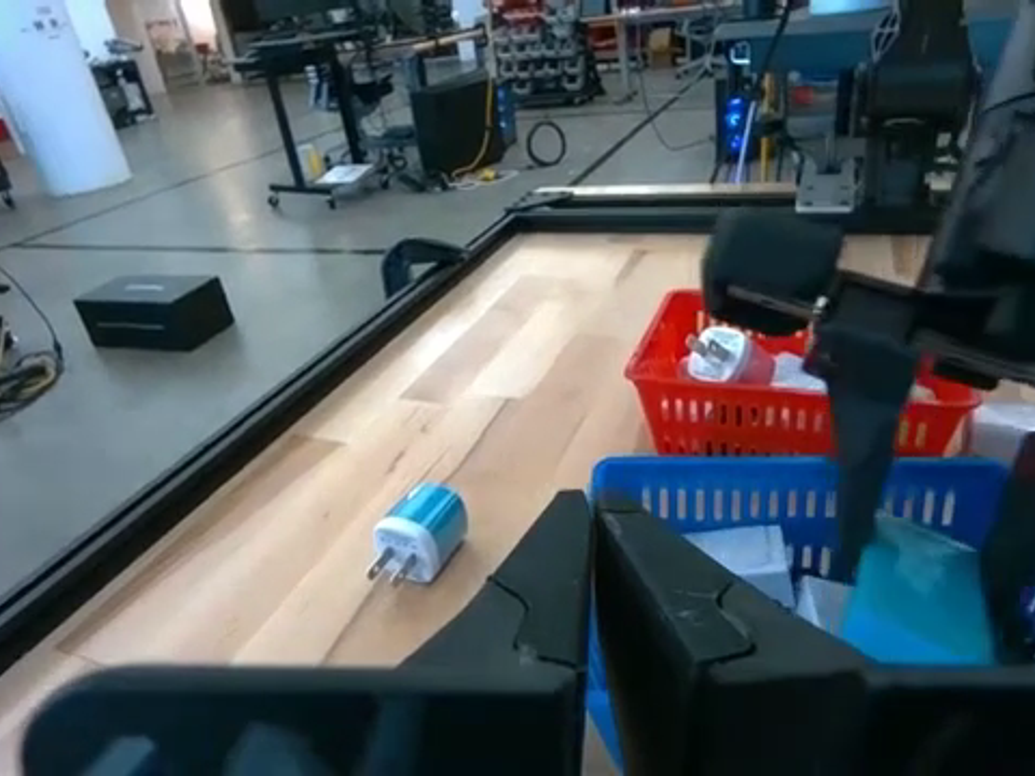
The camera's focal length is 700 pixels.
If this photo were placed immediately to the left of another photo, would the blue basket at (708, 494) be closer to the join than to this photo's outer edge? Yes
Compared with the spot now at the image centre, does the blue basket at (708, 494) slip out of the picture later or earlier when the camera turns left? Earlier
